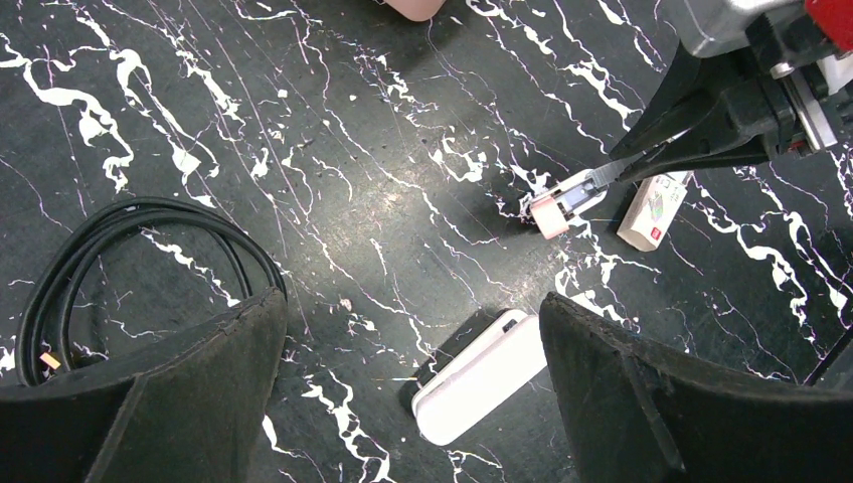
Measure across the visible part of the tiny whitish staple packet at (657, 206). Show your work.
True span ~ 3.2 cm
Edge pixels: (636, 196), (674, 215)
Apparent span = sqrt((674 - 636)**2 + (215 - 196)**2) = 42 px
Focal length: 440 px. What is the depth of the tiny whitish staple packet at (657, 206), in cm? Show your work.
Depth = focal length * true span / apparent span = 440 * 3.2 / 42 = 33.5 cm
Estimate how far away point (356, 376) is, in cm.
29.7
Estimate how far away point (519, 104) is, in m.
0.335
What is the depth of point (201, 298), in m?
0.284
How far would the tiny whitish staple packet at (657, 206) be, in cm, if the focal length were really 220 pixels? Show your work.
Depth = focal length * true span / apparent span = 220 * 3.2 / 42 = 16.8 cm
